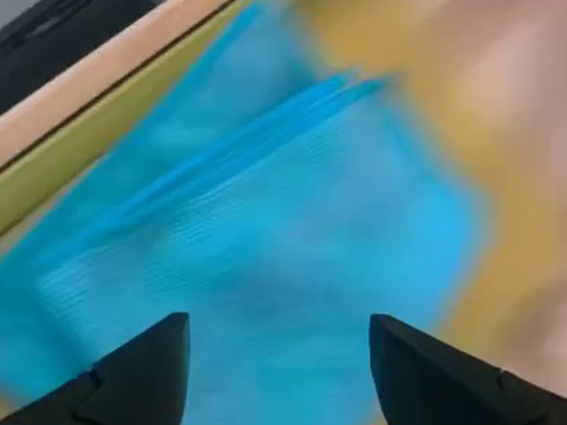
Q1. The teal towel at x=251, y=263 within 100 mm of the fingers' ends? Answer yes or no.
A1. yes

